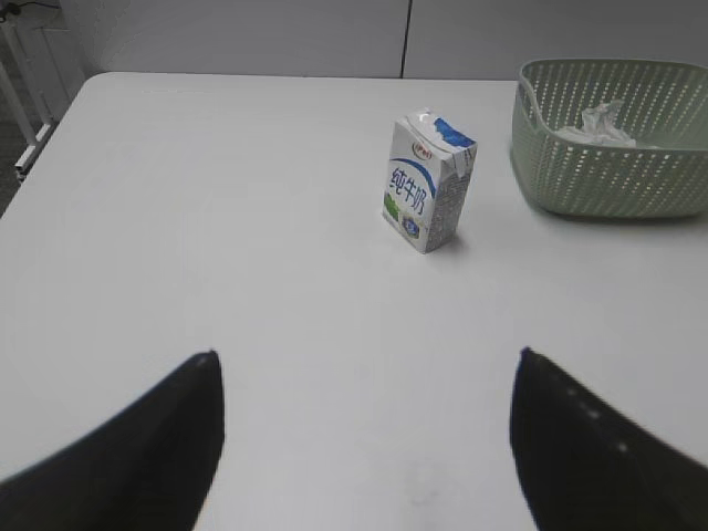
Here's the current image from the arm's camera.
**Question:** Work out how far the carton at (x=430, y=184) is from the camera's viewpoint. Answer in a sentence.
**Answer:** The carton at (x=430, y=184) sits 17.1 inches from the camera.

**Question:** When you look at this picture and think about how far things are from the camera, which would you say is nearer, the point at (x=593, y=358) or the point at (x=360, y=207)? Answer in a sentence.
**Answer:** Depth-wise, of the point at (x=593, y=358) and the point at (x=360, y=207), the nearer is the point at (x=593, y=358).

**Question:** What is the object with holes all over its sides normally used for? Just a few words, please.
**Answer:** Holding or storing small items

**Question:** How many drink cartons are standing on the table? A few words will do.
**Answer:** Just one carton

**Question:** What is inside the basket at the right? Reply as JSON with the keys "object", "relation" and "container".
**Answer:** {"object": "crumpled white material", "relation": "in", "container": "basket"}

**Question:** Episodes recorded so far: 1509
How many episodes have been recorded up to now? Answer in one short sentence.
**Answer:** So far, 1509 episodes have been recorded.

